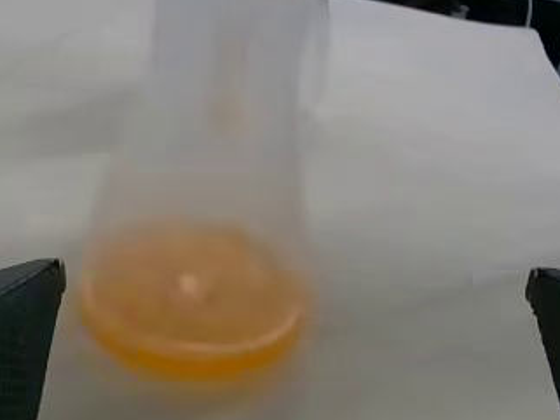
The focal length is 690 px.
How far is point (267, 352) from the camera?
0.243 m

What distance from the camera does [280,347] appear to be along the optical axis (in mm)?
247

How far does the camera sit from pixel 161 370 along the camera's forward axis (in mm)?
228

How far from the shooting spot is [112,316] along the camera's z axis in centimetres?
23.7

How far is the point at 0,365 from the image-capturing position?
73 millimetres

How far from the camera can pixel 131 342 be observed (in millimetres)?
230

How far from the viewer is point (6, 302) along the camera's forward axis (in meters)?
0.077

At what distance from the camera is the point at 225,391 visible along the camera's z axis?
8.97 inches
